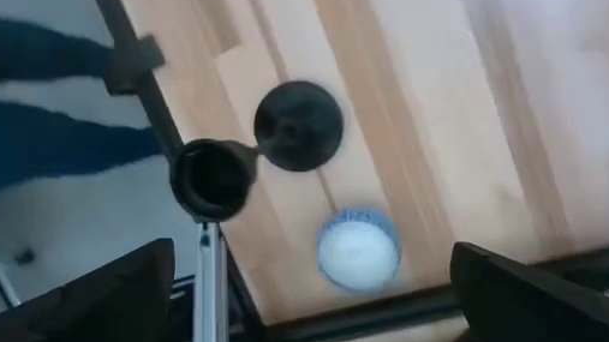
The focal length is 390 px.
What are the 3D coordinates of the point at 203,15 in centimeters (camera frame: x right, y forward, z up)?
(-7.8, 30.1, 12.1)

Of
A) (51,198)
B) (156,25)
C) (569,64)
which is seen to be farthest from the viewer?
(51,198)

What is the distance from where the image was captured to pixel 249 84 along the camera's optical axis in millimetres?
305

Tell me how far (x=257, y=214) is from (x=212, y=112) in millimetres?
92

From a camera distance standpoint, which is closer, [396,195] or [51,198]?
[396,195]

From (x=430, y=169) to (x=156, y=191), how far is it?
1117 millimetres

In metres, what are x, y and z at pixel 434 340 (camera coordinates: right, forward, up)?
(0.105, 0.314, -0.137)

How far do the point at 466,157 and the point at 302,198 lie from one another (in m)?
0.125

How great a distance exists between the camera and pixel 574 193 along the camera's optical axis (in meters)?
0.275

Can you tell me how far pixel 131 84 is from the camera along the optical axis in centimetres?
32.0

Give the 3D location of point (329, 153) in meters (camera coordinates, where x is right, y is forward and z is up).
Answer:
(0.019, 0.298, 0.013)

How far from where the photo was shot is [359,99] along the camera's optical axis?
0.291 metres

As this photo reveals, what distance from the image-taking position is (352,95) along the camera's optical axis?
0.291 metres

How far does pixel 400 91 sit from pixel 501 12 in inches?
3.06

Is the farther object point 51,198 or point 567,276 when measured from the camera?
point 51,198

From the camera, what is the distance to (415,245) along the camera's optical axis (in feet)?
0.992

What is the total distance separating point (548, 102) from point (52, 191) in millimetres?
1502

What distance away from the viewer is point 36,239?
1.389 metres

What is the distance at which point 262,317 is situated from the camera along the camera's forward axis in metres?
0.344

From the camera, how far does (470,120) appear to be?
0.280m

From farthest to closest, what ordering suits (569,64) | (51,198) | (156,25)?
1. (51,198)
2. (156,25)
3. (569,64)

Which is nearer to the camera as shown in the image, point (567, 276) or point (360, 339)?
point (567, 276)

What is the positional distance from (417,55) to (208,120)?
166 mm
